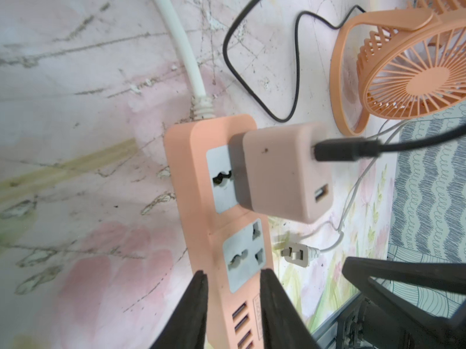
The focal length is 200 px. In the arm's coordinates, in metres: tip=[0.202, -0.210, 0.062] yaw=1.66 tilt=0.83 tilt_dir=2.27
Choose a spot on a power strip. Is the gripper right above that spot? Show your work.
Power strip: at (225, 230)
Where the gripper would land: (213, 267)
Error right in the image ≈ 0.007 m
Error up in the image ≈ 0.018 m
Image right, in the arm's axes = (cos(yaw), sin(yaw)) = (cos(1.66), sin(1.66)) = (-0.089, 0.996)
Image up, in the arm's axes = (-sin(yaw), cos(yaw)) = (-0.996, -0.089)
Move = error right × image right + error up × image up = 0.007 × (-0.089, 0.996) + 0.018 × (-0.996, -0.089) = (-0.019, 0.005) m
Goal = tip + move = (0.202, -0.210) + (-0.019, 0.005) = (0.183, -0.205) m
Length of the move = √((-0.019)² + 0.005²) = 0.01965 m
Lined up (within 0.02 m)? 0.01965 < 0.02, so yes
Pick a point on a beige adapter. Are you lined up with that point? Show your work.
Beige adapter: at (283, 182)
Where the gripper would land: (213, 267)
Error right in the image ≈ 0.008 m
Error up in the image ≈ 0.046 m
Image right, in the arm's axes = (cos(yaw), sin(yaw)) = (cos(1.66), sin(1.66)) = (-0.089, 0.996)
Image up, in the arm's axes = (-sin(yaw), cos(yaw)) = (-0.996, -0.089)
Move = error right × image right + error up × image up = 0.008 × (-0.089, 0.996) + 0.046 × (-0.996, -0.089) = (-0.047, 0.004) m
Goal = tip + move = (0.202, -0.210) + (-0.047, 0.004) = (0.155, -0.206) m
Length of the move = √((-0.047)² + 0.004²) = 0.047 m
Lined up (within 0.02 m)? 0.047 ≥ 0.02, so no
